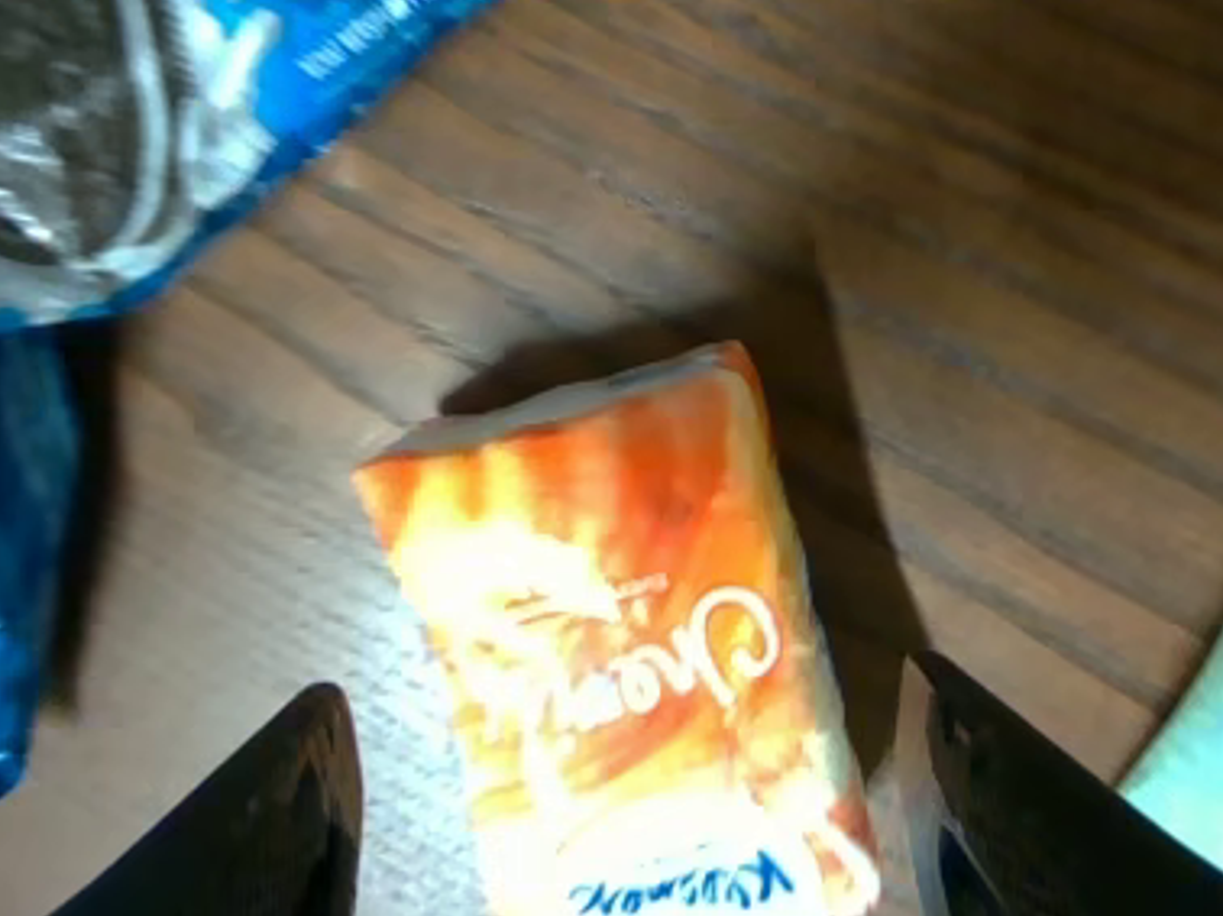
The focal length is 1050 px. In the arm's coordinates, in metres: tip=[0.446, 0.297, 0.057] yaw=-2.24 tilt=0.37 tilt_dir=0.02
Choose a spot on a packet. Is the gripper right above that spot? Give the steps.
Packet: at (583, 522)
Where the gripper would land: (666, 625)
Offset right in the picture ≈ -0.011 m
Offset up in the picture ≈ 0.012 m
Picture right, in the arm's axes = (cos(yaw), sin(yaw)) = (cos(-2.24), sin(-2.24)) = (-0.620, -0.784)
Picture up, in the arm's axes = (-sin(yaw), cos(yaw)) = (0.784, -0.620)
Move = offset right × picture right + offset up × picture up = -0.011 × (-0.620, -0.784) + 0.012 × (0.784, -0.620) = (0.016, 0.001) m
Target = tip + move = (0.446, 0.297) + (0.016, 0.001) = (0.462, 0.298) m
Length of the move = √(0.016² + 0.001²) = 0.016 m
Lined up (within 0.02 m)? 0.016 < 0.02, so yes
